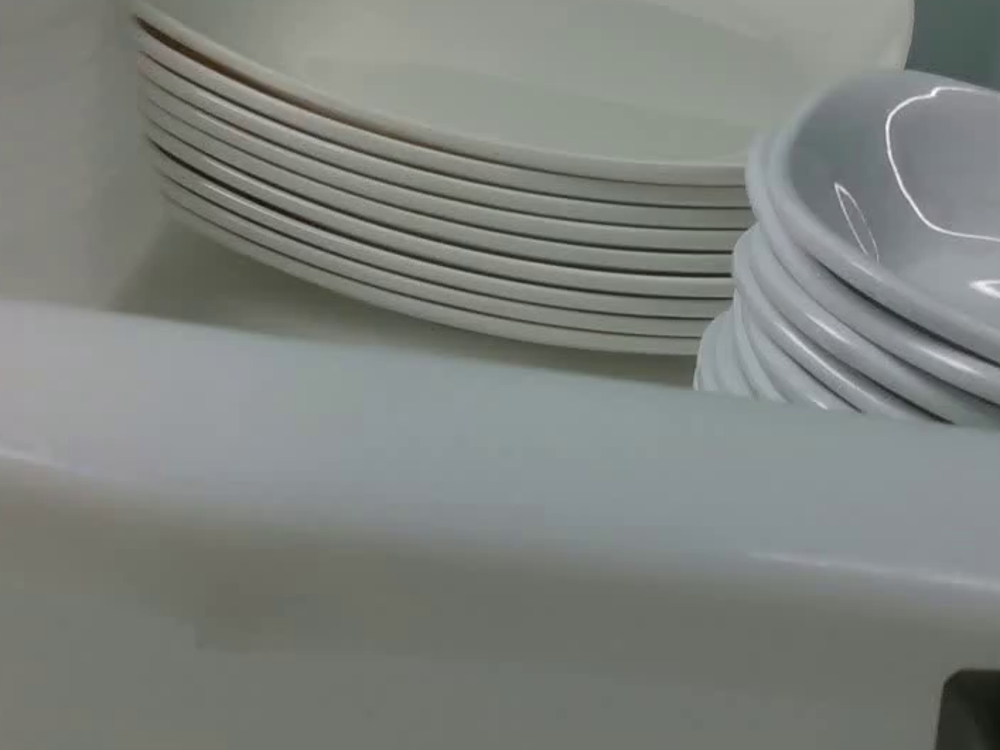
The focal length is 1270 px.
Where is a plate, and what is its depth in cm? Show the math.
Pixel: (208, 111)
Edge pixels: (153, 101), (672, 233)
Size in pixels = sqrt((672 - 153)**2 + (233 - 101)**2) = 536 px
Physical size ~ 15.8 cm
Depth = focal length * physical size / size in pixels = 1270 * 15.8 / 536 = 37.4 cm
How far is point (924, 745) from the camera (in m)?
0.14
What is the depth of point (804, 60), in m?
0.46
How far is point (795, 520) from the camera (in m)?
0.13
